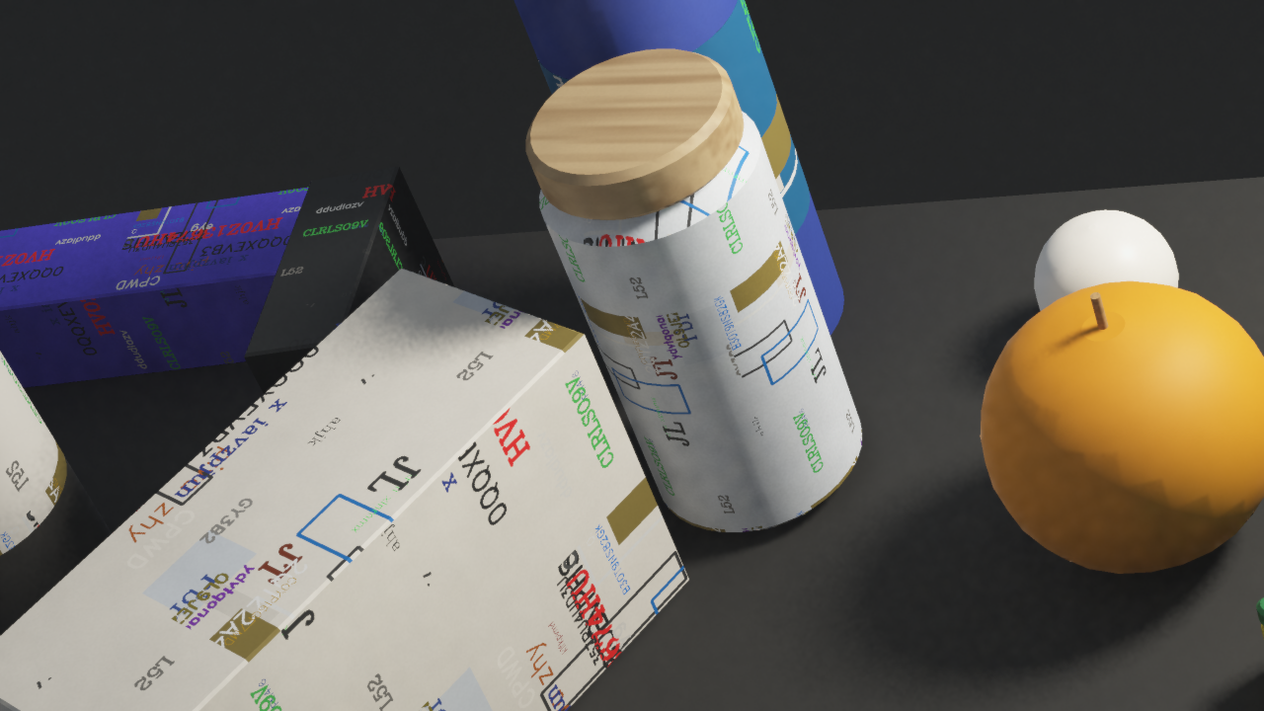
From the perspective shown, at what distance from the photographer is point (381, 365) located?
0.690 metres

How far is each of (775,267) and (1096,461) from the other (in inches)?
4.01

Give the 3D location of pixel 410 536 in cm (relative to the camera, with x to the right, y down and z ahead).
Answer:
(-5.4, 4.4, 64.9)

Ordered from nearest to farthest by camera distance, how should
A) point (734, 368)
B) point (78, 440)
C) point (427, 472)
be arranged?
point (427, 472) < point (734, 368) < point (78, 440)

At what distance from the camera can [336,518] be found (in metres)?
0.649

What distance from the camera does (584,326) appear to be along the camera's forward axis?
83.3 cm

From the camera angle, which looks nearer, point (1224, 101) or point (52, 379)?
point (52, 379)

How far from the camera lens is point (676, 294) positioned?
2.221 ft

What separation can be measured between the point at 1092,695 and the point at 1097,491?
0.054 m

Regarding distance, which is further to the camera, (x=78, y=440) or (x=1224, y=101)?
(x=1224, y=101)

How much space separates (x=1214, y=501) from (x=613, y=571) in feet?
0.530

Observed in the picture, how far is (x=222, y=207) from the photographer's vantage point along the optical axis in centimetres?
88.2

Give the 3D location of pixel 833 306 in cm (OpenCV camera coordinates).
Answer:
(6.1, -1.5, 79.3)

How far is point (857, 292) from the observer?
80.4cm

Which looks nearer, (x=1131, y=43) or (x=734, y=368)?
(x=734, y=368)

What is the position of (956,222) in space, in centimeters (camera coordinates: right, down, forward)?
(10.0, -4.1, 81.4)

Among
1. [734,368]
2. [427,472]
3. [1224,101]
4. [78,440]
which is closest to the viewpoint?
[427,472]

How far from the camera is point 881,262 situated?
2.661ft

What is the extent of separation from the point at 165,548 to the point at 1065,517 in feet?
0.734

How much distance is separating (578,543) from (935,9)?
1480 mm

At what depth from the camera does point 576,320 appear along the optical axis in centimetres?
83.7

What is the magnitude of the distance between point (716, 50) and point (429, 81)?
157.0 centimetres

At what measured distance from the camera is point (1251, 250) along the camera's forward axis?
2.502ft
